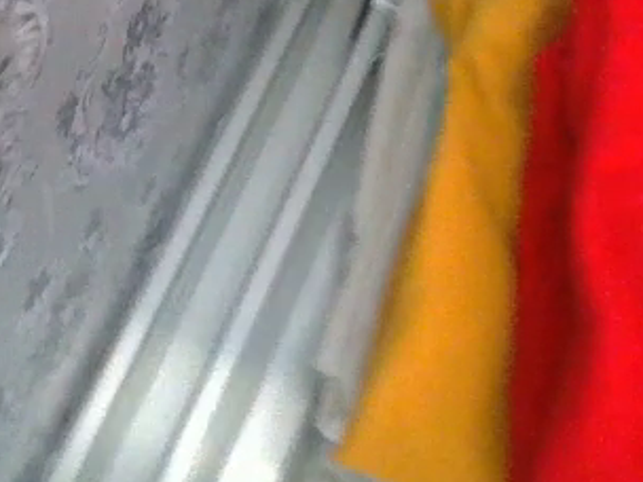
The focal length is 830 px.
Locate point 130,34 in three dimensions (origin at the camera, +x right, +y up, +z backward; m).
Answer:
(-0.044, 0.047, -0.185)

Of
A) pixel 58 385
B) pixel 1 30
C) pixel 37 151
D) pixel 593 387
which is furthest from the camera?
pixel 58 385

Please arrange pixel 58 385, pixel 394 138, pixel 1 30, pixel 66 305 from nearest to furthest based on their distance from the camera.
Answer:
pixel 1 30 → pixel 66 305 → pixel 58 385 → pixel 394 138

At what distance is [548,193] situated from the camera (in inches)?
9.46

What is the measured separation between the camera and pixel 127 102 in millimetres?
207

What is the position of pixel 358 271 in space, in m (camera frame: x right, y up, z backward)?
(0.011, -0.010, -0.270)

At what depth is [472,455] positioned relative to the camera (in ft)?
0.756

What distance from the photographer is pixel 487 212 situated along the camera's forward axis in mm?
250

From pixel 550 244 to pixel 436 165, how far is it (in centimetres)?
4.1

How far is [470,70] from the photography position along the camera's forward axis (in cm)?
26.5

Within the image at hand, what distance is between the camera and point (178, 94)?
0.837 feet

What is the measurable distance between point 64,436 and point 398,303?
0.127 metres

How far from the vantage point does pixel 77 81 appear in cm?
16.5

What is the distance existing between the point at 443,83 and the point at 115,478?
170 millimetres

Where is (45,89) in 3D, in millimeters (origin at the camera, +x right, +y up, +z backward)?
(-52, 29, -152)

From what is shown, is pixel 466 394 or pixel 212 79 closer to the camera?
pixel 466 394

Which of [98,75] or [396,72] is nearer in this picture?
[98,75]

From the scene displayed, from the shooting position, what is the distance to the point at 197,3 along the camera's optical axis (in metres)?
0.233

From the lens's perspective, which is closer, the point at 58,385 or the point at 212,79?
the point at 58,385

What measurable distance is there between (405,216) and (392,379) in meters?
0.055

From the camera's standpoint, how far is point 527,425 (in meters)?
0.222

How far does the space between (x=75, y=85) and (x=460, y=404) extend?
135mm

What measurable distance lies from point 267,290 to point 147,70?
114 mm
